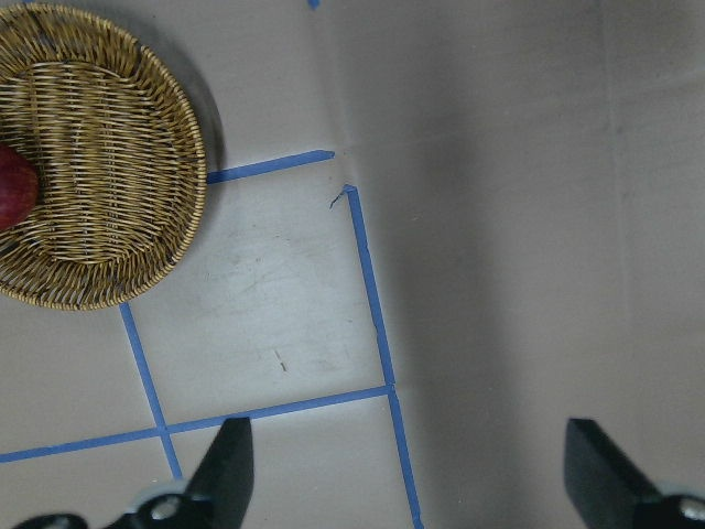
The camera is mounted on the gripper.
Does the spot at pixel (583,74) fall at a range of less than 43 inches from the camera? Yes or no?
Yes

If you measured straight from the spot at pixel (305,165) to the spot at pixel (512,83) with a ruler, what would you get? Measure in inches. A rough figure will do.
8 inches

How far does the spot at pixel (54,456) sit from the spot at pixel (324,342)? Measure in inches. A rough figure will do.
12 inches

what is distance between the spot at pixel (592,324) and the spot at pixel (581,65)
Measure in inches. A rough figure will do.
9 inches

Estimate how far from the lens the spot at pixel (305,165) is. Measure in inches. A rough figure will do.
18 inches

